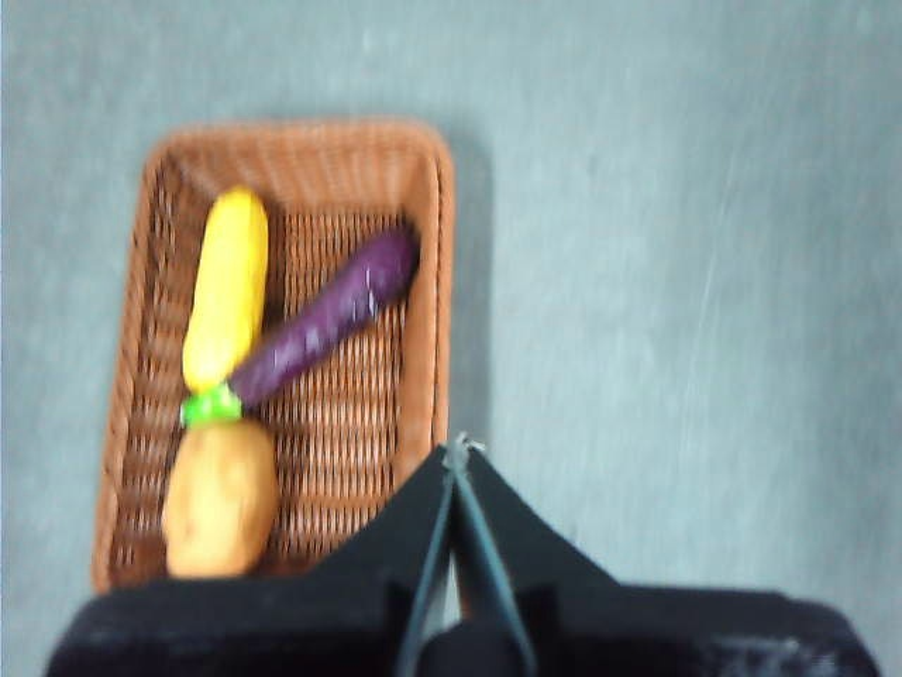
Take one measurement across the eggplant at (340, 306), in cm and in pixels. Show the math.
Physical span ≈ 15.8 cm
Endpoints: (214, 418), (416, 240)
Span in the image = √((416 − 214)² + (418 − 240)²) = 269 px
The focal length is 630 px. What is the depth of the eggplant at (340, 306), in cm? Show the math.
Depth = focal length × physical span ÷ span in the image = 630 × 15.8 ÷ 269 = 37.0 cm
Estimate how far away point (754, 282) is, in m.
0.42
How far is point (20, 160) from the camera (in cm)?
47.6
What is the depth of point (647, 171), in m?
0.44
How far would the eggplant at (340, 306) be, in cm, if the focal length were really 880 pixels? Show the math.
Depth = focal length × physical span ÷ span in the image = 880 × 15.8 ÷ 269 = 51.7 cm
